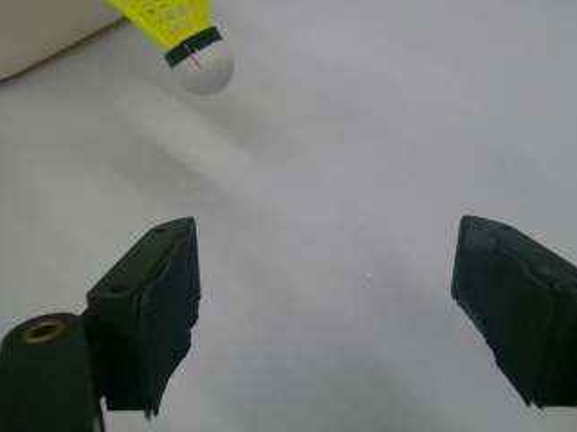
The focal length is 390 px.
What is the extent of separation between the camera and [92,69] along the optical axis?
28.1cm

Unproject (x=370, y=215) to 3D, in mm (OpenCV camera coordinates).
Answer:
(42, 0, 202)

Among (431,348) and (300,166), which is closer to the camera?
(431,348)

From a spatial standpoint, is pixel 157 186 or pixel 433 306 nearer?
pixel 433 306

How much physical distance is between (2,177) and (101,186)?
0.203 ft

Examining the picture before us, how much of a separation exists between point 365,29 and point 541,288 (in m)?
0.273

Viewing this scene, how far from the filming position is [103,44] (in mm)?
299

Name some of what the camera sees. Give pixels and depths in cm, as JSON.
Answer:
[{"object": "shuttlecock", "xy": [204, 63], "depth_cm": 16.9}]

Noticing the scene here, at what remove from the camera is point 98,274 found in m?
0.191

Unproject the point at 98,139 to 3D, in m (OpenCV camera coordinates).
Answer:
(-0.117, -0.047, 0.242)

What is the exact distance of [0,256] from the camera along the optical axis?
19.9cm

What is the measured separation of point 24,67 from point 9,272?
16.3cm

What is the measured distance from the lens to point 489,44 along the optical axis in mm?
279

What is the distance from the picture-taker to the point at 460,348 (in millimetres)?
164

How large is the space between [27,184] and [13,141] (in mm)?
41

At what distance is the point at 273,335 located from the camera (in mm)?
171

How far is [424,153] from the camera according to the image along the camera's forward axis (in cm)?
22.4

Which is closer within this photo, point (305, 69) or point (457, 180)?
point (457, 180)
